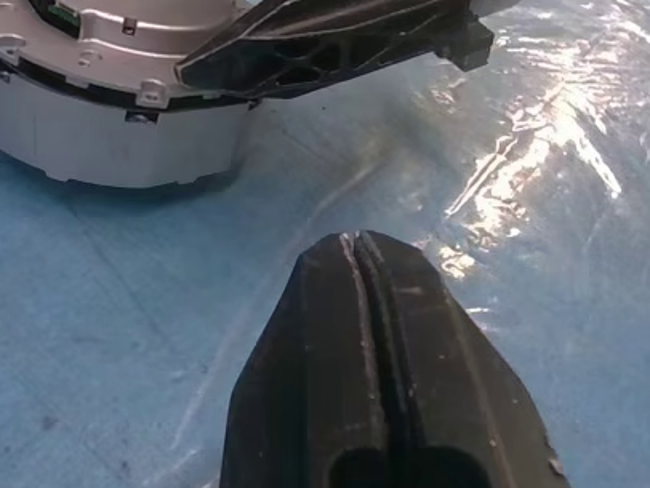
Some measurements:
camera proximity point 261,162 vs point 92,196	point 92,196
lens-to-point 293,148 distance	226 mm
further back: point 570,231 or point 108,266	point 570,231
